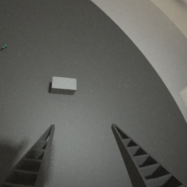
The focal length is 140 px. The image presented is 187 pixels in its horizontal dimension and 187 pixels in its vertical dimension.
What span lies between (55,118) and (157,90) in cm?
41.2

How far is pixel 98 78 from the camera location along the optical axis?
0.43 m

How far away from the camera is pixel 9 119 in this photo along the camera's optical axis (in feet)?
0.94

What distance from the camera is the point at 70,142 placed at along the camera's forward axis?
0.33 metres

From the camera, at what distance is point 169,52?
2360 millimetres

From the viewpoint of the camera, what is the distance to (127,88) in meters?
0.46

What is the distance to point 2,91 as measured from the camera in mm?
304

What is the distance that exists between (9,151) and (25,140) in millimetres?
49

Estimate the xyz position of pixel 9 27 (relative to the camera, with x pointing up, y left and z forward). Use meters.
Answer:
(0.240, 0.297, 0.384)

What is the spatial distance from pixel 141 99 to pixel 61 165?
340 millimetres

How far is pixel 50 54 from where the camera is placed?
40.1 cm

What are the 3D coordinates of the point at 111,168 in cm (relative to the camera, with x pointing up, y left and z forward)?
(-20.7, -5.5, 33.6)

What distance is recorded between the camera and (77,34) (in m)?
0.48

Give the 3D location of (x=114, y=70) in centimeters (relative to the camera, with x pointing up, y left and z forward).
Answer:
(8.0, -7.6, 47.0)

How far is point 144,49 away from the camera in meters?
2.03
